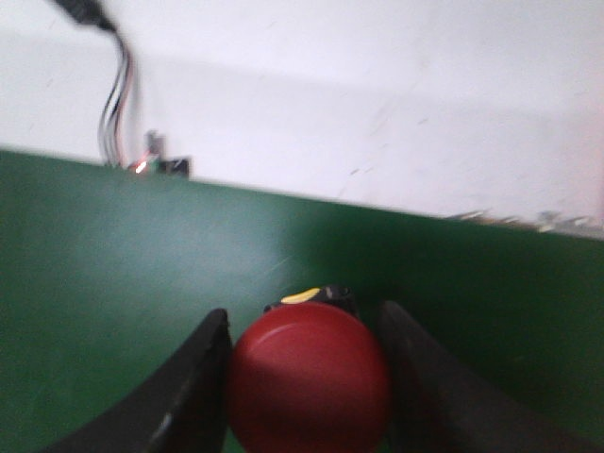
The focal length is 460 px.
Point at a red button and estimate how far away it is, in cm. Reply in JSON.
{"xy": [309, 387], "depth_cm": 9.3}
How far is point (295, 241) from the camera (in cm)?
20.5
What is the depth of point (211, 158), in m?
0.225
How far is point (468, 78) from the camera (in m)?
0.222
